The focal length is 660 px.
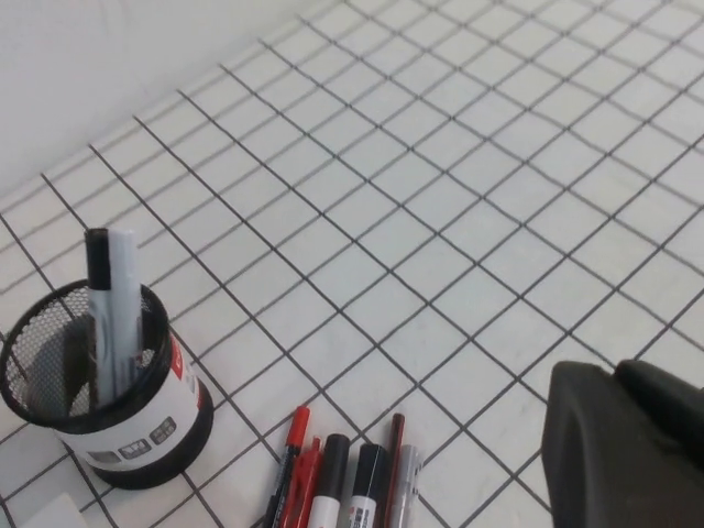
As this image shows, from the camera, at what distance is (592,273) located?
45.6cm

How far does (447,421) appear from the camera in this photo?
0.407m

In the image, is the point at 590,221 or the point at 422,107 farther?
the point at 422,107

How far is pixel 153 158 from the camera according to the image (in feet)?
1.911

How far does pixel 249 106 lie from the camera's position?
1.987ft

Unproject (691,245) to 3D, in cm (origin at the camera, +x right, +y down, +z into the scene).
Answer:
(23.6, -1.9, 45.8)

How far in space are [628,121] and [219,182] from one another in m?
0.333

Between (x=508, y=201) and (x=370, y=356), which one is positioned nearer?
(x=370, y=356)

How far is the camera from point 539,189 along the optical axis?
0.505 meters

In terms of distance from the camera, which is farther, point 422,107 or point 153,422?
point 422,107

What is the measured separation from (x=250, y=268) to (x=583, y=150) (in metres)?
0.274

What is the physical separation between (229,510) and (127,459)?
67 millimetres

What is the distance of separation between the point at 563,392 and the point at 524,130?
469 millimetres

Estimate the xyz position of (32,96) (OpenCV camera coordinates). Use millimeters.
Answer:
(-256, -145, 551)

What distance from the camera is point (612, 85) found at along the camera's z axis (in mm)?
560

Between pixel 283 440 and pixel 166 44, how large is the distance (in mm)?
381

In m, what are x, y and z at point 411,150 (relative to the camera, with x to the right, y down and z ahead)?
(0.055, -0.102, 0.548)

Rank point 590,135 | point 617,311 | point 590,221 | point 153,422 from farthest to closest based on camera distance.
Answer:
1. point 590,135
2. point 590,221
3. point 617,311
4. point 153,422

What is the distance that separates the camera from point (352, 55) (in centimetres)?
62.8

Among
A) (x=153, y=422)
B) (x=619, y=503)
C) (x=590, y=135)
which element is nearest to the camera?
(x=619, y=503)

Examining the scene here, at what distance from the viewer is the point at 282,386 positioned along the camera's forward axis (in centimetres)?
43.7

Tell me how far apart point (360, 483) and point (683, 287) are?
247mm

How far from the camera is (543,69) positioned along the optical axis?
582 millimetres
